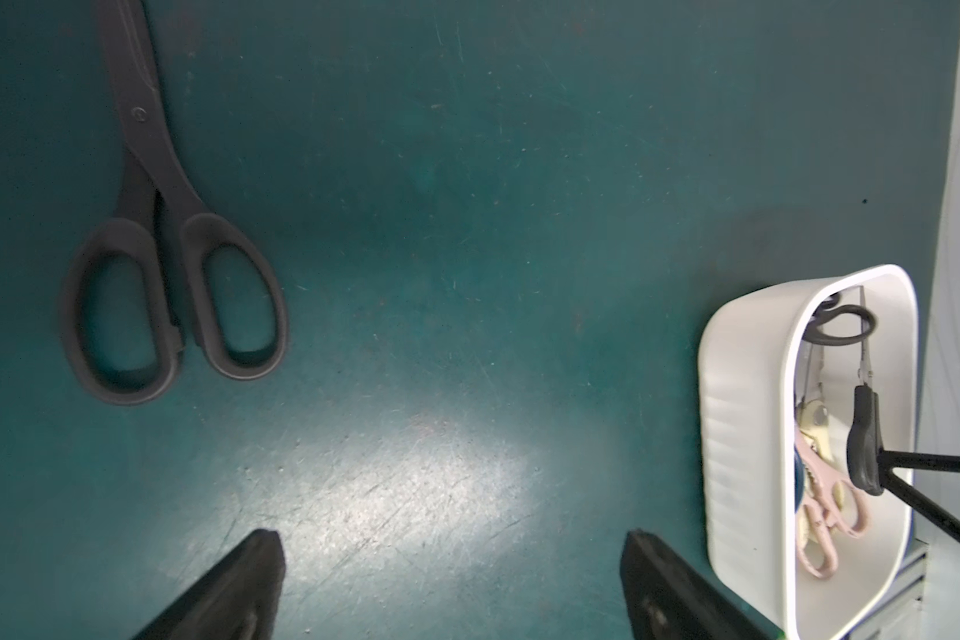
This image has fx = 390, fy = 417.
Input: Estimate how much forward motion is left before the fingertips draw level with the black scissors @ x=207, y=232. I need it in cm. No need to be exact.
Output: ~9 cm.
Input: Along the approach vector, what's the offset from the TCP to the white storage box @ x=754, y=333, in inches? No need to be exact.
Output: ~6 in.
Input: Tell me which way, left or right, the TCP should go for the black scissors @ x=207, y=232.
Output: Left.
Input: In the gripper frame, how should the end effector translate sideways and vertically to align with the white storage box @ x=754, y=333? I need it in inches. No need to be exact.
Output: Right by 8 in and down by 1 in.
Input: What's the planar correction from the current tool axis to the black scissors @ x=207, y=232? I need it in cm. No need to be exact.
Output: Left by 10 cm and up by 5 cm.
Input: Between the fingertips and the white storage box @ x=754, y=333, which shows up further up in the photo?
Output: The white storage box @ x=754, y=333.
